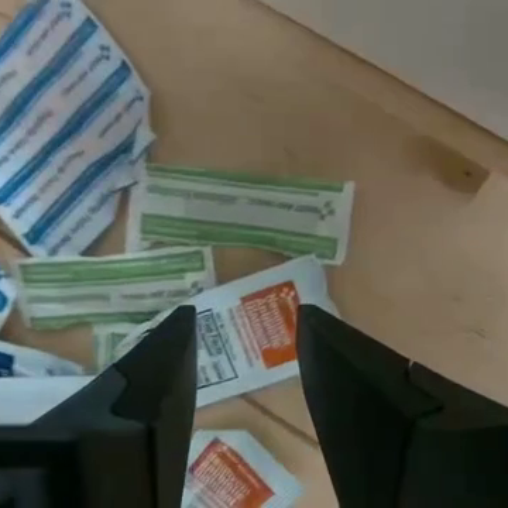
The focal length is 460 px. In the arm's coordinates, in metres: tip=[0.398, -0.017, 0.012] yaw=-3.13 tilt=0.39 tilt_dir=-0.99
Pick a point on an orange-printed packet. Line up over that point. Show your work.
Orange-printed packet: pixel (250, 339)
Going straight down, the gripper lands at: (264, 316)
Gap right in the picture ≈ -0.004 m
Gap up in the picture ≈ -0.007 m
Picture right, in the arm's axes = (cos(yaw), sin(yaw)) = (cos(-3.13), sin(-3.13)) = (-1.000, -0.012)
Picture up, in the arm's axes = (-sin(yaw), cos(yaw)) = (0.012, -1.000)
Move = gap right × picture right + gap up × picture up = -0.004 × (-1.000, -0.012) + (-0.007) × (0.012, -1.000) = (0.004, 0.007) m
Goal = tip + move = (0.398, -0.017) + (0.004, 0.007) = (0.402, -0.010) m
Length of the move = √(0.004² + 0.007²) = 0.008 m
Already lined up (within 0.02 m)? 0.008 < 0.02, so yes
